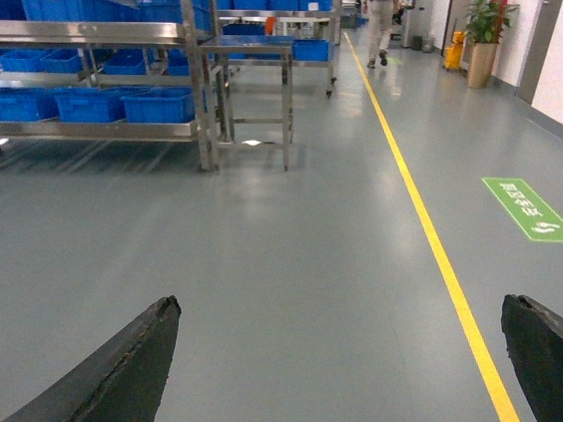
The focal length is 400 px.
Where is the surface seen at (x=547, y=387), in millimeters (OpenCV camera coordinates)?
(57, 38, 81)

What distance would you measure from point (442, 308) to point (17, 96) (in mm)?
2632

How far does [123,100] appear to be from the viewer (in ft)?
7.983

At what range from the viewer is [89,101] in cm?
249.1

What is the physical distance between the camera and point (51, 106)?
2671 millimetres

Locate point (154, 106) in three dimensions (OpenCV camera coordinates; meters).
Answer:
(-0.745, -0.616, 2.421)

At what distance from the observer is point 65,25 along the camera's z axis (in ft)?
7.258

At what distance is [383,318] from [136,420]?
1.494 meters

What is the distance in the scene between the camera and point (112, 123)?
2490 mm

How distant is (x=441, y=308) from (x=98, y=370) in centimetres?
161.0

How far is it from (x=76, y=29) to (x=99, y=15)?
22.3 centimetres

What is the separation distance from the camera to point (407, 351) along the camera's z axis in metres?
1.331

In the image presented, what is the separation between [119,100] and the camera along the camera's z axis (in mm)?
2596

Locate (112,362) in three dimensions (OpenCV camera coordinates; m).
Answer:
(-0.031, 0.028, 0.075)

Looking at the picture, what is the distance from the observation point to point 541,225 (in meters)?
2.033

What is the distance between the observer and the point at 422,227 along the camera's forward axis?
203.7cm

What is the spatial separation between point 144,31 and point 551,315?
244.8cm

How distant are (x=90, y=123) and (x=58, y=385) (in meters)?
2.724
